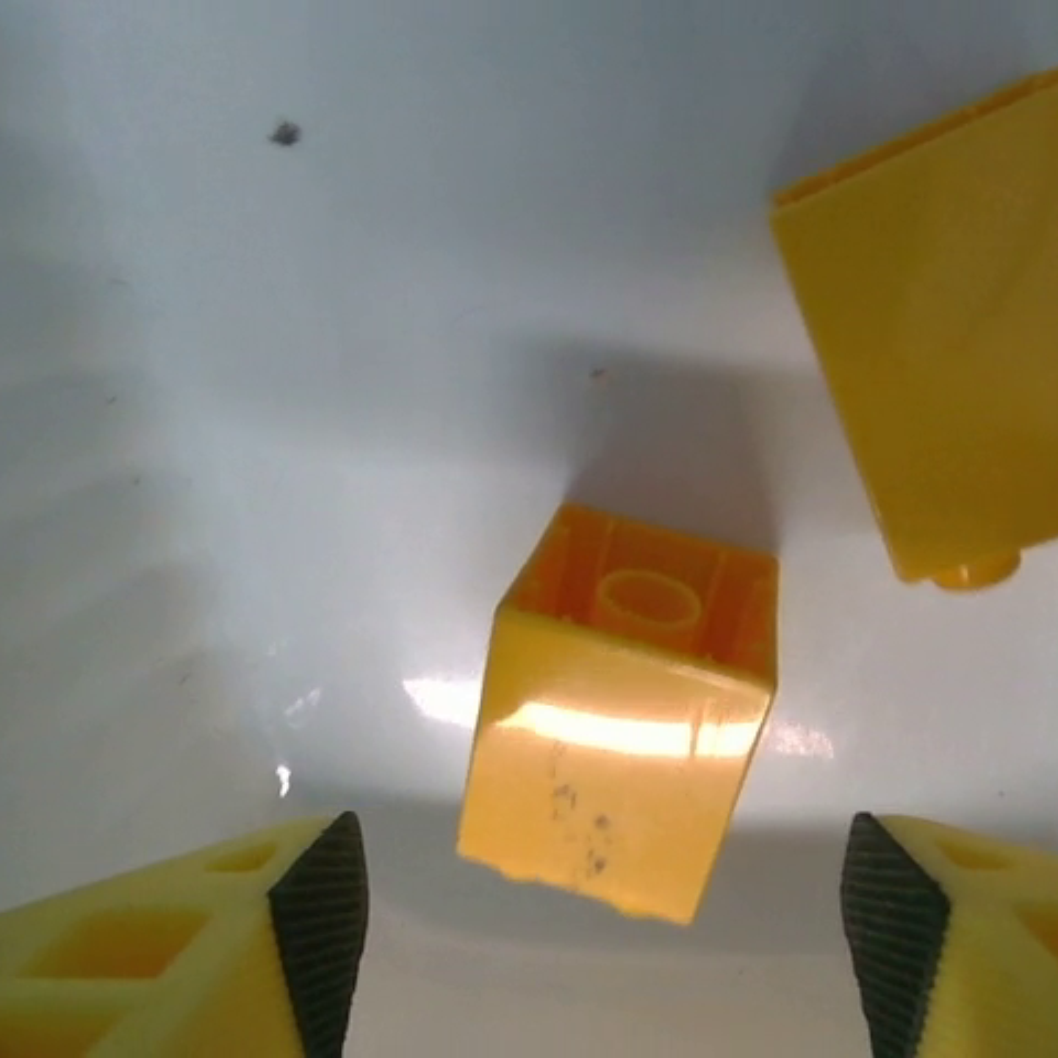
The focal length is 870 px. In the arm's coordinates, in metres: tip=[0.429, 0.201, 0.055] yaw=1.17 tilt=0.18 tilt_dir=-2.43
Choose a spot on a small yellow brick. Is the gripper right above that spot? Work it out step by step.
Small yellow brick: at (616, 706)
Where the gripper would land: (611, 826)
Offset right in the picture ≈ 0.001 m
Offset up in the picture ≈ 0.016 m
Picture right, in the arm's axes = (cos(yaw), sin(yaw)) = (cos(1.17), sin(1.17)) = (0.390, 0.921)
Picture up, in the arm's axes = (-sin(yaw), cos(yaw)) = (-0.921, 0.390)
Move = offset right × picture right + offset up × picture up = 0.001 × (0.390, 0.921) + 0.016 × (-0.921, 0.390) = (-0.014, 0.007) m
New position = tip + move = (0.429, 0.201) + (-0.014, 0.007) = (0.415, 0.208) m
Length of the move = √((-0.014)² + 0.007²) = 0.016 m
Lined up (within 0.02 m)? 0.016 < 0.02, so yes
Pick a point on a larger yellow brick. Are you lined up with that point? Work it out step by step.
Larger yellow brick: at (1008, 320)
Where the gripper would land: (611, 826)
Offset right in the picture ≈ 0.035 m
Offset up in the picture ≈ 0.056 m
Picture right, in the arm's axes = (cos(yaw), sin(yaw)) = (cos(1.17), sin(1.17)) = (0.390, 0.921)
Picture up, in the arm's axes = (-sin(yaw), cos(yaw)) = (-0.921, 0.390)
Move = offset right × picture right + offset up × picture up = 0.035 × (0.390, 0.921) + 0.056 × (-0.921, 0.390) = (-0.038, 0.054) m
New position = tip + move = (0.429, 0.201) + (-0.038, 0.054) = (0.391, 0.255) m
Length of the move = √((-0.038)² + 0.054²) = 0.066 m
Lined up (within 0.02 m)? 0.066 ≥ 0.02, so no
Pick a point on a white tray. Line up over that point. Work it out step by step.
White tray: at (217, 331)
Where the gripper would land: (611, 826)
Offset right in the picture ≈ -0.060 m
Offset up in the picture ≈ 0.049 m
Picture right, in the arm's axes = (cos(yaw), sin(yaw)) = (cos(1.17), sin(1.17)) = (0.390, 0.921)
Picture up, in the arm's axes = (-sin(yaw), cos(yaw)) = (-0.921, 0.390)
Move = offset right × picture right + offset up × picture up = -0.060 × (0.390, 0.921) + 0.049 × (-0.921, 0.390) = (-0.069, -0.036) m
New position = tip + move = (0.429, 0.201) + (-0.069, -0.036) = (0.360, 0.165) m
Length of the move = √((-0.069)² + (-0.036)²) = 0.078 m
Lined up to begin with (within 0.02 m)? 0.078 ≥ 0.02, so no
